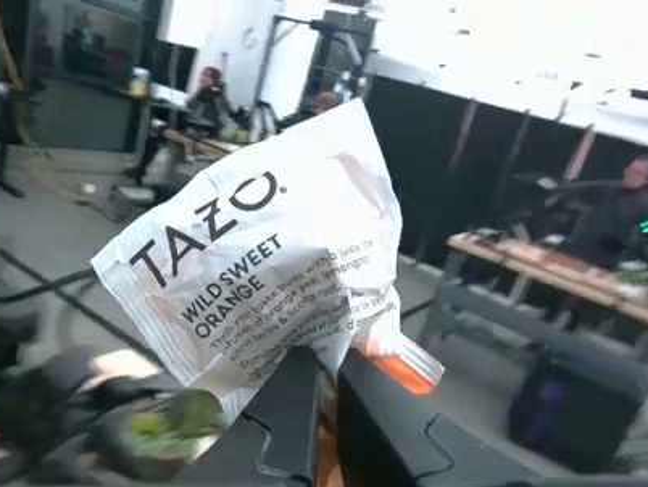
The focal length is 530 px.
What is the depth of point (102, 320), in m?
2.74
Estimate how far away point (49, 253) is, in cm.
325.0
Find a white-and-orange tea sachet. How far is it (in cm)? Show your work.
Position in the image: (263, 266)
Endpoints: (142, 332), (398, 243)
Size in the image = sqrt((398 - 142)**2 + (332 - 243)**2) = 271 px
Actual size ~ 5.6 cm
Distance = focal length * actual size / size in the image = 530 * 5.6 / 271 = 11.0 cm
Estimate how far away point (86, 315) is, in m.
2.75
